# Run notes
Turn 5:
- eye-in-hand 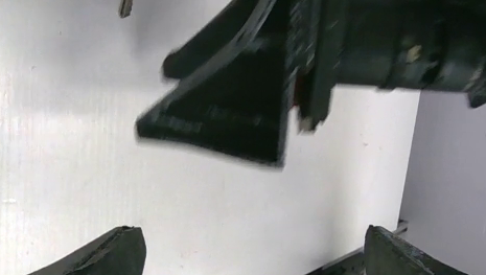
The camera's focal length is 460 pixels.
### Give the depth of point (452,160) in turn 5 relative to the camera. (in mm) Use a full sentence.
Point (452,160) in turn 5 lies at roughly 828 millimeters from the camera.

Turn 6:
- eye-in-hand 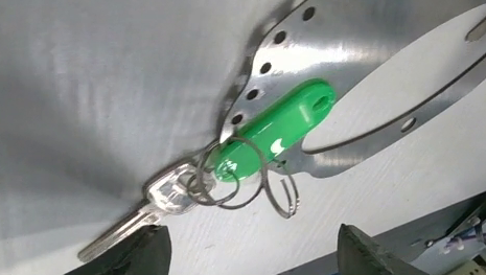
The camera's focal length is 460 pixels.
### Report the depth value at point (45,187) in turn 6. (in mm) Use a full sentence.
Looking through the camera, point (45,187) in turn 6 is about 123 millimeters away.

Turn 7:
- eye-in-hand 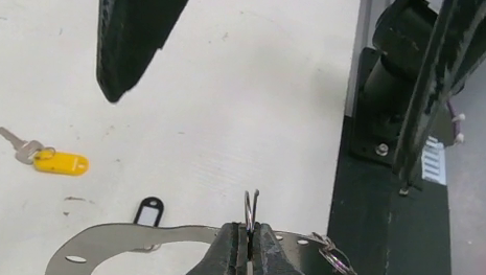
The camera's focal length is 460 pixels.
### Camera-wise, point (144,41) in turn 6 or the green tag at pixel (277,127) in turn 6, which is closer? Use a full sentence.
Of point (144,41) in turn 6 and the green tag at pixel (277,127) in turn 6, the shallower in depth is point (144,41) in turn 6.

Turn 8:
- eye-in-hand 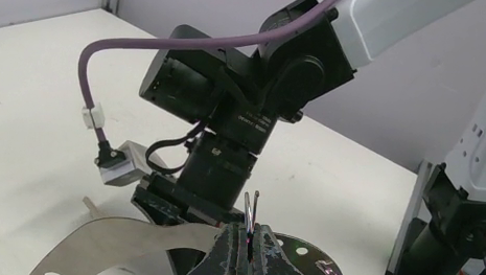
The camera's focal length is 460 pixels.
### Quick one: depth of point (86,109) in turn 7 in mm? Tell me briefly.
The depth at point (86,109) in turn 7 is 478 millimeters.

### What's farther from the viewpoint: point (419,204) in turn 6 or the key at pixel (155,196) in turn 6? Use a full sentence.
Measured from the camera, the farther of point (419,204) in turn 6 and the key at pixel (155,196) in turn 6 is point (419,204) in turn 6.

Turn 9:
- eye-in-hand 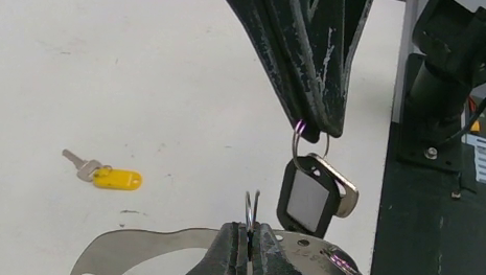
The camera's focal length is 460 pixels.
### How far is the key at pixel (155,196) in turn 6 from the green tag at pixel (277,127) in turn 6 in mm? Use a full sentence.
Between the key at pixel (155,196) in turn 6 and the green tag at pixel (277,127) in turn 6, the distance is 47 millimeters.

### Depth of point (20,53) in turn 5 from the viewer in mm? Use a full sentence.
In camera coordinates, point (20,53) in turn 5 has a depth of 273 millimeters.

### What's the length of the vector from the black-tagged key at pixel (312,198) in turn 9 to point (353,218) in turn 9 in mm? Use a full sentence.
As the crow flies, the black-tagged key at pixel (312,198) in turn 9 to point (353,218) in turn 9 is 314 millimeters.

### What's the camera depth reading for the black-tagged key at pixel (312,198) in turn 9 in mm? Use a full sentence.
The distance between the camera and the black-tagged key at pixel (312,198) in turn 9 comes out to 145 millimeters.

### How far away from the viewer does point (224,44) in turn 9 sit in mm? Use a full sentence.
The distance between the lens and point (224,44) in turn 9 is 617 millimeters.

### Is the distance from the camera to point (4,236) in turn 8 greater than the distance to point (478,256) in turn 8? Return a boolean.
False

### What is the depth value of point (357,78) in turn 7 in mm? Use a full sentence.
From the look of it, point (357,78) in turn 7 is 593 millimeters from the camera.

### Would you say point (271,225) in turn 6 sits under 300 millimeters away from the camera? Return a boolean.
True

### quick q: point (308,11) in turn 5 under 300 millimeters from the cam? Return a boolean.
True

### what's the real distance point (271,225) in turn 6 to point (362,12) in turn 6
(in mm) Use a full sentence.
The vector from point (271,225) in turn 6 to point (362,12) in turn 6 has a length of 117 millimeters.

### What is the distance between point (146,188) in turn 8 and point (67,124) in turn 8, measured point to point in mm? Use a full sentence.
The direct distance between point (146,188) in turn 8 and point (67,124) in turn 8 works out to 260 millimeters.

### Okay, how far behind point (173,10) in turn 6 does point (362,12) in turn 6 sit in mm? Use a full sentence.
Along the viewing axis, point (362,12) in turn 6 lies beyond point (173,10) in turn 6 by 35 millimeters.

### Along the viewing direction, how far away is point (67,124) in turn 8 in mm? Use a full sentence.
Point (67,124) in turn 8 has a depth from the camera of 598 millimeters.

